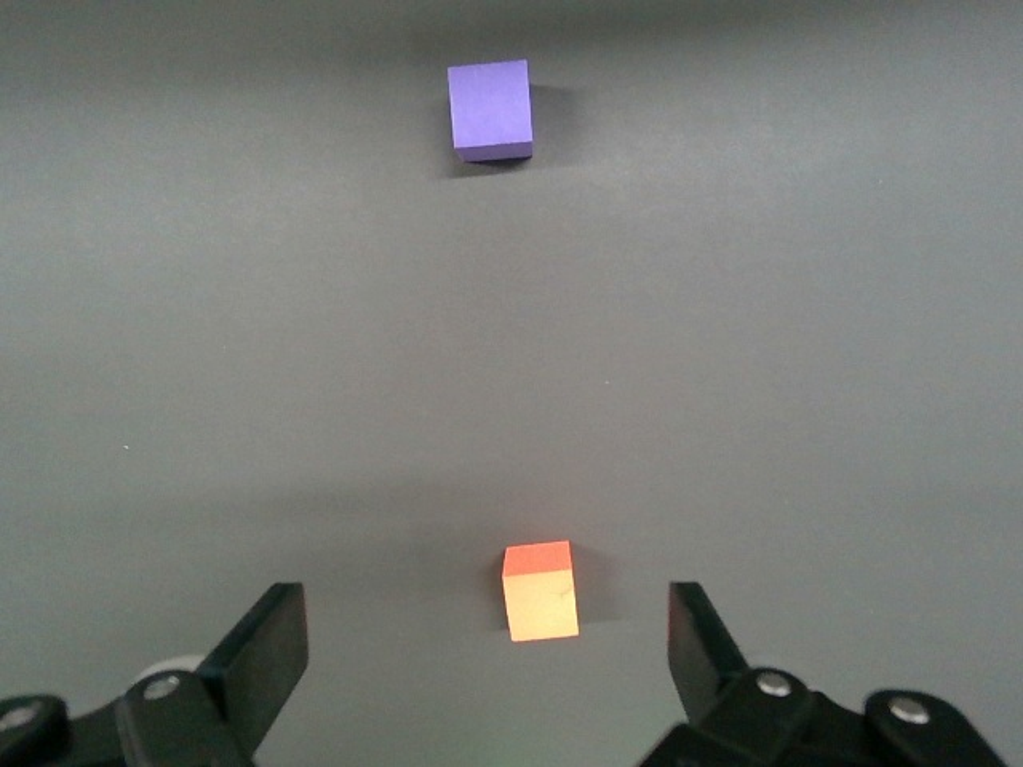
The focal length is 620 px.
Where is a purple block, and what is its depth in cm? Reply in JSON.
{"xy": [489, 109], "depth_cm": 47.7}
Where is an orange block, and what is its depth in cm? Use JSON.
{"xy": [539, 593], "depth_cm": 54.3}
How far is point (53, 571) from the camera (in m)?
0.619
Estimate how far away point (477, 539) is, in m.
0.597
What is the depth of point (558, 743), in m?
0.633
